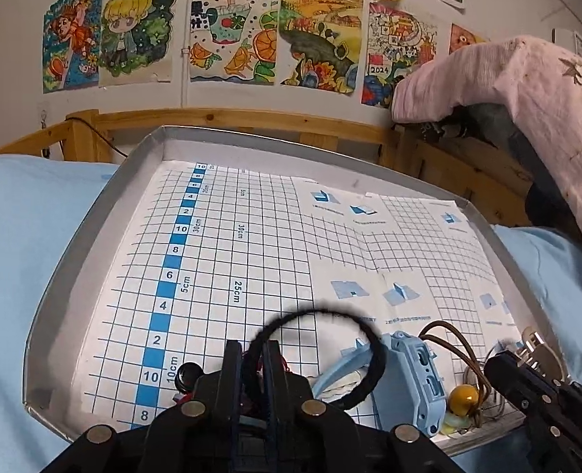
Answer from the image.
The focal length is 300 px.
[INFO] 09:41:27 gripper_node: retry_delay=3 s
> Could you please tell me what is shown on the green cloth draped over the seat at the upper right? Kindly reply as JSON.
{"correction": "The cloth at the upper right is pink, not green.", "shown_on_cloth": "No clear picture or pattern can be made out on it."}
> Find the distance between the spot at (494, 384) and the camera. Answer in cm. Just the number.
13.1
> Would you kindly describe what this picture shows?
A grey tray lined with white grid paper holds several small items, including a light blue plastic-looking object, with a dark gripper in the foreground and colourful drawings on the wall behind.
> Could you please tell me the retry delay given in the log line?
3 s
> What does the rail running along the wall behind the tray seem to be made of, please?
It seems to be wood.
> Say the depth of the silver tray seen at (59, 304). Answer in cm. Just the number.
10.4
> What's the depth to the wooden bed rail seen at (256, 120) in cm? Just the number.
86.5
